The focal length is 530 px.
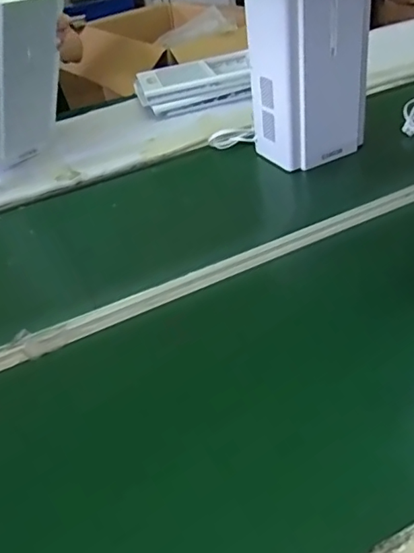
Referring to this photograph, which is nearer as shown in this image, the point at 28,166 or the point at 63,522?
the point at 63,522

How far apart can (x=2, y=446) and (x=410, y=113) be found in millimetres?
1014

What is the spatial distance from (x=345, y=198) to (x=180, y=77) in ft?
1.875

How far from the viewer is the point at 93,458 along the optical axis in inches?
31.23

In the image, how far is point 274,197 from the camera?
112.0cm

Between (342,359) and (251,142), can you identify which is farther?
(251,142)

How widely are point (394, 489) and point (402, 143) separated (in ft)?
2.395

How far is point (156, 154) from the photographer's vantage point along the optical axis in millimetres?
1134

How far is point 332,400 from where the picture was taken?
2.433 ft

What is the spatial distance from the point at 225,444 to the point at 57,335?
0.294 meters

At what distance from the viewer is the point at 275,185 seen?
1101 millimetres

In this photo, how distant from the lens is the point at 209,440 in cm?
79.8

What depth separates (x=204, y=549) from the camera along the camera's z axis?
746 millimetres

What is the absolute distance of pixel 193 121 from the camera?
1.290 meters

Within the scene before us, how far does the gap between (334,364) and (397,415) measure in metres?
0.103

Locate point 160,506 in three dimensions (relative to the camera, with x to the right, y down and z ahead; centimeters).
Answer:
(-6.7, 33.2, 77.2)

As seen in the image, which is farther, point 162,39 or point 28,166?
point 162,39

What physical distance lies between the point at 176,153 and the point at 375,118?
1.409ft

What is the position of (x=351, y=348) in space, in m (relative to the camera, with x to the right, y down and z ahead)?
(0.199, 0.099, 0.725)

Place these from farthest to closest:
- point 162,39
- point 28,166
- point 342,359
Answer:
point 162,39
point 28,166
point 342,359

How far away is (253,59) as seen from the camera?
99.6 cm

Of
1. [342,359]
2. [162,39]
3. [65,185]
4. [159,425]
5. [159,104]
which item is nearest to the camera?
[342,359]

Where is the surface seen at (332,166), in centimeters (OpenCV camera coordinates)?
(25.6, -22.4, 105.9)
